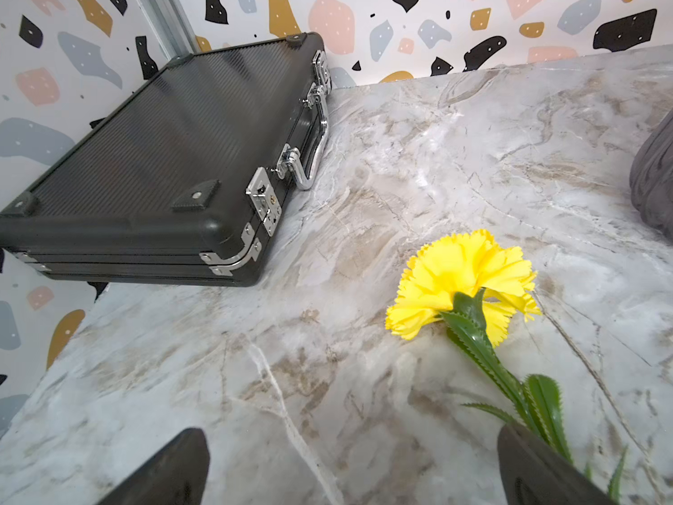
Answer this for the image: pixel (645,364) closer to the camera than pixel (126,42)? Return JSON.

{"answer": true}

Note to self: check how much farther pixel (111,292) is from the camera than pixel (596,336). I need it in millimetres. Return JSON.

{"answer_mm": 104}

What's the range from the camera to pixel (30,176)? I need it in millimetres. Return JSON.

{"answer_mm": 292}

Distance of pixel (11,200) from the lens? I need it in millimetres. Return JSON.

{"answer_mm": 278}

